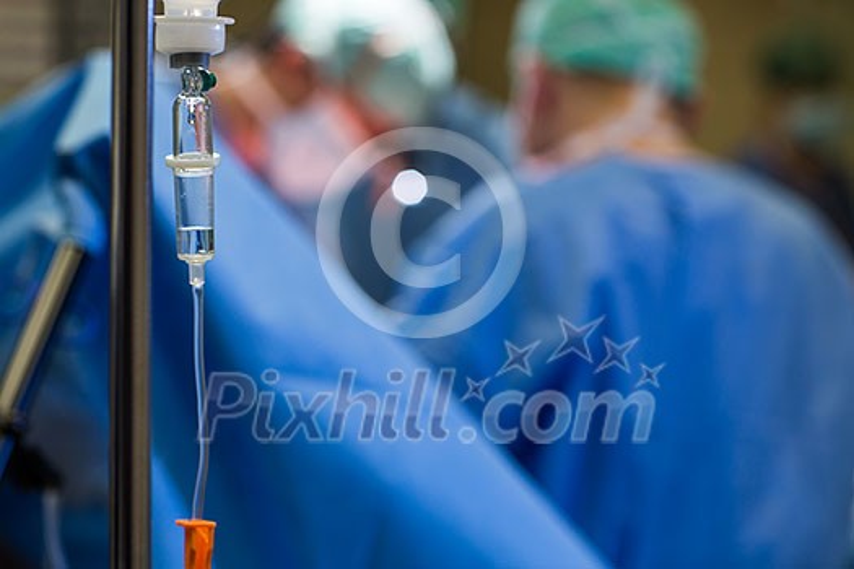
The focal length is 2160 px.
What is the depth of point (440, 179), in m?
1.460
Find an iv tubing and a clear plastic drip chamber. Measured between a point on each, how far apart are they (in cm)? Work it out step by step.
Iv tubing: at (200, 400), depth ~ 105.2 cm
Clear plastic drip chamber: at (194, 171), depth ~ 90.7 cm
Gap across the image ~ 10.5 cm
Depth gap = 105.2 - 90.7 = 14.5 cm
Total distance = sqrt(gap across the image**2 + depth gap**2) = sqrt(10.5**2 + 14.5**2) = 17.9 cm
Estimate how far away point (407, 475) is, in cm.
115.8
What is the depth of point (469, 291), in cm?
154.3
